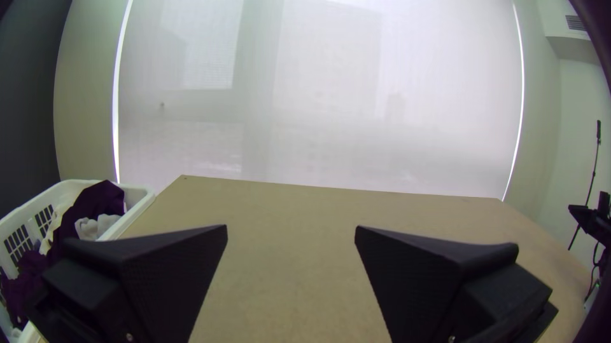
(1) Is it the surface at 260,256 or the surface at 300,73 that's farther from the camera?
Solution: the surface at 300,73
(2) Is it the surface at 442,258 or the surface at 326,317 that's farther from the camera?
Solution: the surface at 326,317
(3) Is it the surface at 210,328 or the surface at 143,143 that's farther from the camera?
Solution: the surface at 143,143
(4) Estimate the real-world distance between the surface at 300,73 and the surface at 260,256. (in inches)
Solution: 21 in
